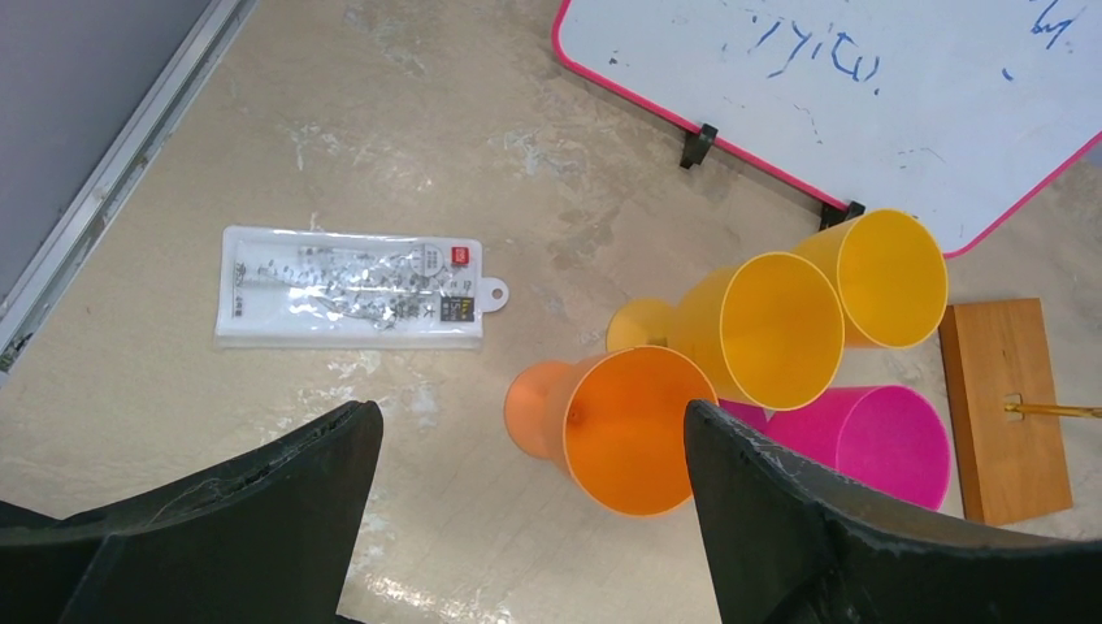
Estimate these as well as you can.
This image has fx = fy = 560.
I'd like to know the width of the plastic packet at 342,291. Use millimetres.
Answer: 79 millimetres.
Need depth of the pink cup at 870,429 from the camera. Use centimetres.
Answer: 36.2 centimetres.
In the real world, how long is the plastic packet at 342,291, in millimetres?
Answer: 192 millimetres.
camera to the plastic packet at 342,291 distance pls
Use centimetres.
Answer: 38.8 centimetres.
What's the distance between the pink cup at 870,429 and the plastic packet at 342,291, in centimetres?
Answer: 36.7 centimetres.
